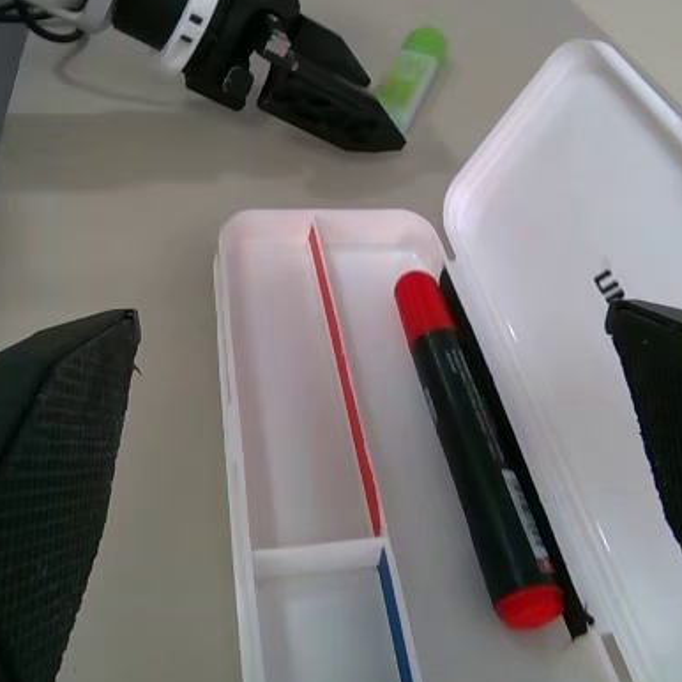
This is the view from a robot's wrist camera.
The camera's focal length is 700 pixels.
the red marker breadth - 1.6 centimeters
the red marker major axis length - 12.3 centimeters
